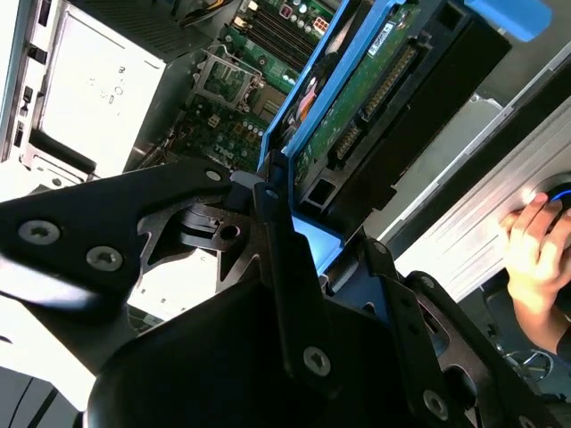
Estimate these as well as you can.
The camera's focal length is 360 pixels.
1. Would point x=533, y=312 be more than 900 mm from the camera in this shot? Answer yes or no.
No
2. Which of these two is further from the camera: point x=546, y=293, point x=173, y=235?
Point x=546, y=293
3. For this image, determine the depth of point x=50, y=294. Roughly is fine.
62 mm
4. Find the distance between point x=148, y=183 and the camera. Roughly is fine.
93 mm
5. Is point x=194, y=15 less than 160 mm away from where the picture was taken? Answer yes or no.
No
